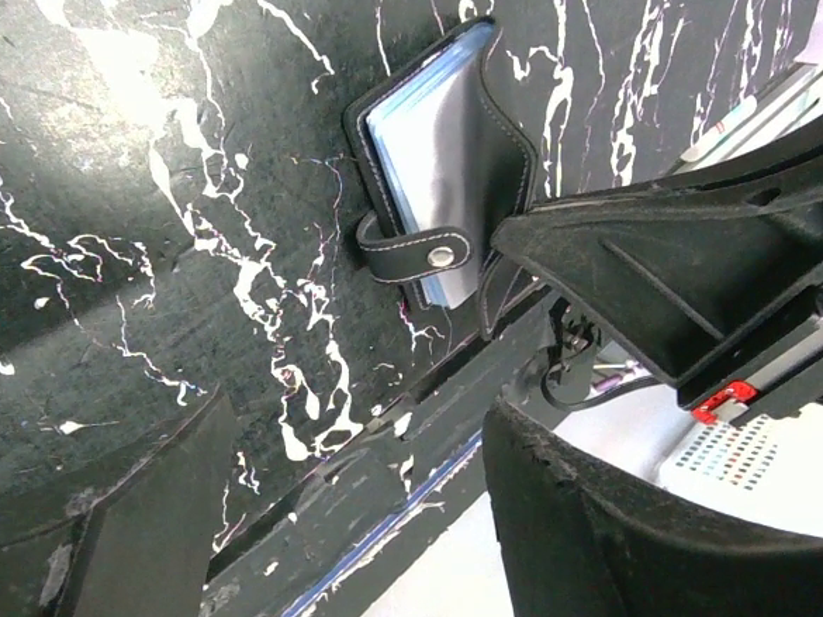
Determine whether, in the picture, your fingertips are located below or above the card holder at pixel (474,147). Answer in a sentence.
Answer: In the picture, the fingertips are below the card holder at pixel (474,147).
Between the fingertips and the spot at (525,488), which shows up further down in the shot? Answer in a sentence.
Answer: The spot at (525,488) is further down in the shot.
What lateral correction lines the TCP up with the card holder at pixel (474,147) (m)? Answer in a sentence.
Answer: With respect to the gripper tips, the lateral displacement of the card holder at pixel (474,147) is 0.040 m right.
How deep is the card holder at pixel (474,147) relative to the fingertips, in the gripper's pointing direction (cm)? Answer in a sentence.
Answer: In the gripper's forward direction, the gap from the tips to the card holder at pixel (474,147) measures 9.7 cm.
